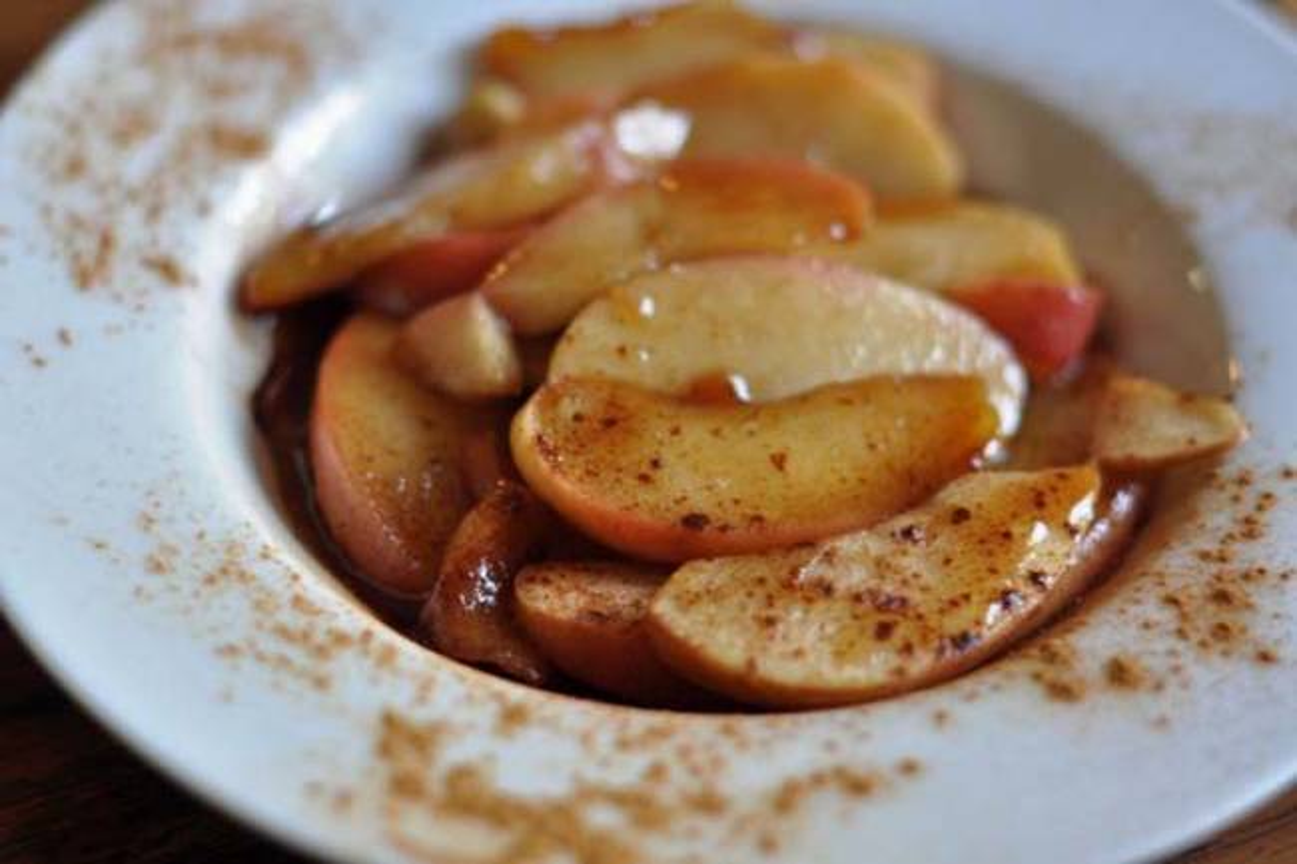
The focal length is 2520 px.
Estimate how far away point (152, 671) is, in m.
0.303
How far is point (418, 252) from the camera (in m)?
0.385
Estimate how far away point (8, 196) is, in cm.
37.5
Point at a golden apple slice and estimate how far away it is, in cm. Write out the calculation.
Position in the image: (743, 461)
Edge pixels: (523, 473), (994, 433)
Span in pixels = √((994 − 523)² + (473 − 433)²) = 473 px
Real span ≈ 6.5 cm
Distance from the camera = focal length × real span / span in pixels = 2520 × 6.5 / 473 = 34.6 cm
